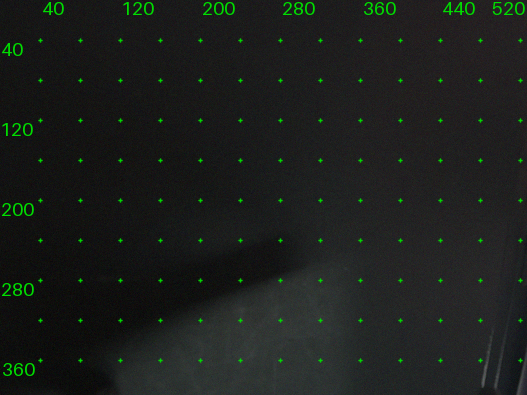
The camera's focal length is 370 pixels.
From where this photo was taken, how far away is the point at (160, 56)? 8.9cm, roughly.
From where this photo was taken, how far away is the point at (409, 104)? I'd say 12.8cm.
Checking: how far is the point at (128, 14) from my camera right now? About 8.5cm from the camera.
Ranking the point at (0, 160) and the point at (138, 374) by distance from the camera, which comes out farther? The more distant is the point at (138, 374).
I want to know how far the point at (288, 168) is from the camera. Its depth is about 11.0cm.
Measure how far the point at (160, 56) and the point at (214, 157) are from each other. My estimate is 2.6cm.
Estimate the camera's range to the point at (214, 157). About 10.0cm.
